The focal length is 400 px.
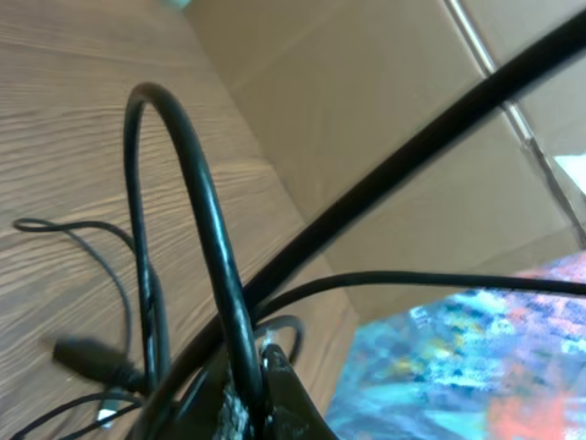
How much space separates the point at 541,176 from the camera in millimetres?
723

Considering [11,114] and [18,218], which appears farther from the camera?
[11,114]

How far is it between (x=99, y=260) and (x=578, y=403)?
928 millimetres

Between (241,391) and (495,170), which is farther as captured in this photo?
(495,170)

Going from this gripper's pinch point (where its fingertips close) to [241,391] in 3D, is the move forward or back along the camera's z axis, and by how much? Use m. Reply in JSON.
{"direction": "back", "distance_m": 0.025}

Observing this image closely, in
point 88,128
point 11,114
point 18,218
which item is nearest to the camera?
point 18,218

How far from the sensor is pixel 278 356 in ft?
0.274

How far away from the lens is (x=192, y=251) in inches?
20.88

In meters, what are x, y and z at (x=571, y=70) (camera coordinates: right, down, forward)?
(0.445, -0.240, 0.673)

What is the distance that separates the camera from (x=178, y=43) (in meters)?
0.770

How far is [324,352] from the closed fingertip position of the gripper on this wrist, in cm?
64.7

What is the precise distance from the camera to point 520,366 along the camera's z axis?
0.845m

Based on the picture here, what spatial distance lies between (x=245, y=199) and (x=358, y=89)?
1.009 feet

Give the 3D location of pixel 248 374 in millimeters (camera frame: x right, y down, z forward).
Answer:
(-8, 28, 72)

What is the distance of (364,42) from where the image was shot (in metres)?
0.753

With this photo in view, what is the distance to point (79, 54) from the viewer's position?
1.681 feet

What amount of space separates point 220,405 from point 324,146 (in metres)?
0.791

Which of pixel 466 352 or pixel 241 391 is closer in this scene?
pixel 241 391

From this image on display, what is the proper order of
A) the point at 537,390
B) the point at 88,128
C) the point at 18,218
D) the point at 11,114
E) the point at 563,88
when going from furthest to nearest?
the point at 537,390
the point at 563,88
the point at 88,128
the point at 11,114
the point at 18,218

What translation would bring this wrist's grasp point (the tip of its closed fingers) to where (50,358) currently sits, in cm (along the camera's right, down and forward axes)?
(-19.5, 8.3, 22.2)

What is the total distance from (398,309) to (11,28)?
2.717ft

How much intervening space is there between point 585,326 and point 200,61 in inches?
35.77

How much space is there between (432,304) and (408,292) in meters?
0.059

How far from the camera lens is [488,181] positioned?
29.60 inches

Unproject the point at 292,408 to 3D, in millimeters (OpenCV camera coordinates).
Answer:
(0, 30, 62)

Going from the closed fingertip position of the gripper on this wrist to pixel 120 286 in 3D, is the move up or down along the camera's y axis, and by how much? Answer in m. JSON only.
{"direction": "down", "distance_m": 0.037}

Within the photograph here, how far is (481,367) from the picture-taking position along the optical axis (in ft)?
2.863
